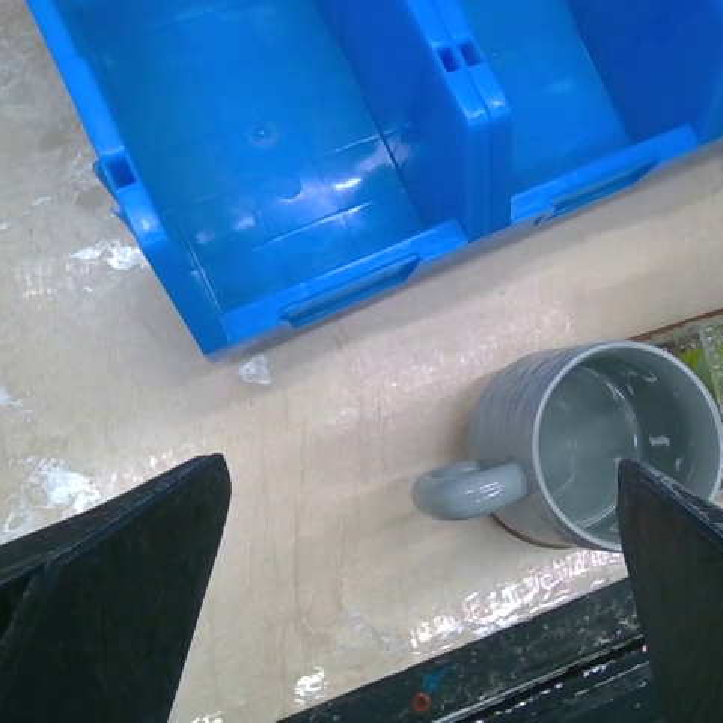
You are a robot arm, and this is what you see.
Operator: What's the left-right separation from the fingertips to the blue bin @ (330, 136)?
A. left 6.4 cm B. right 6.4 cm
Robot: A
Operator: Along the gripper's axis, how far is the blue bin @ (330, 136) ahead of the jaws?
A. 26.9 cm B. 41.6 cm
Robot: A
